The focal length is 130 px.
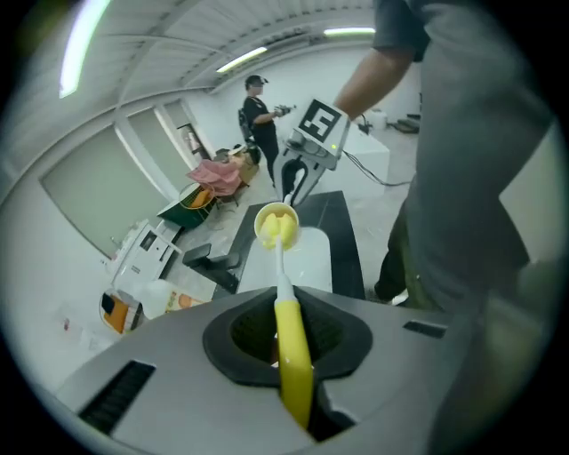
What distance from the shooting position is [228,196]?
2583 millimetres

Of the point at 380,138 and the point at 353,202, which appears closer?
the point at 353,202

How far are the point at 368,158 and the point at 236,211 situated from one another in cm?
200.9

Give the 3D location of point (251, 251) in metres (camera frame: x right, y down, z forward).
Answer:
(-0.124, 0.114, 0.509)

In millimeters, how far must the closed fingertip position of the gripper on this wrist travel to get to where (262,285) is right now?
341

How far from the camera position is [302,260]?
42.4 cm

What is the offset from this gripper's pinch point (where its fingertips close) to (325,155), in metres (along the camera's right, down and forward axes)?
(0.065, -0.168, 0.099)

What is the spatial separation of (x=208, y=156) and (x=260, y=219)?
4.29m

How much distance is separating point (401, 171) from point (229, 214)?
293.3 centimetres

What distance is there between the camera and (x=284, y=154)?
23.9 cm

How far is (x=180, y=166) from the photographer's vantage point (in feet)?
8.22

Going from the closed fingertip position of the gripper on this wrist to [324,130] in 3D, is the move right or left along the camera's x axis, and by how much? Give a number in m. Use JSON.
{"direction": "right", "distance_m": 0.053}

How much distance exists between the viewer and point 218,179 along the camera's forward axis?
1.96 m

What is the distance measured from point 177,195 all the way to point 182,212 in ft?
2.84

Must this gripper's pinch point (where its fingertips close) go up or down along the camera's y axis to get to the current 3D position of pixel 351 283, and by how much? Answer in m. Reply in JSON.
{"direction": "down", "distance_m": 0.109}

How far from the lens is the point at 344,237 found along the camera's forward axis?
16.11 inches

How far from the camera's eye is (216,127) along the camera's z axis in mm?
3335

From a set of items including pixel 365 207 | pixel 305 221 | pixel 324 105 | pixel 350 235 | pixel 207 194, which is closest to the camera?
pixel 324 105

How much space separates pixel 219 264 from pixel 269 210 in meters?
0.23

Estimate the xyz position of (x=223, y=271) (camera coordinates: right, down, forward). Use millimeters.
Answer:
(-192, 157, 399)

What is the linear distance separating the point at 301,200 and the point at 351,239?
0.25 m

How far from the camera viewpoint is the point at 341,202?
51.1cm

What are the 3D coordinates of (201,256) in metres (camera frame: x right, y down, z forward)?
(-0.203, 0.083, 0.299)

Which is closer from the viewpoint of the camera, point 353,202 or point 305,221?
point 305,221

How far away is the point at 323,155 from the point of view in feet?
0.68

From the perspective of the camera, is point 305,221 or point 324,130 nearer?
point 324,130

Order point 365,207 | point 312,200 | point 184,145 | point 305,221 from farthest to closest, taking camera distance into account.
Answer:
point 184,145, point 365,207, point 312,200, point 305,221
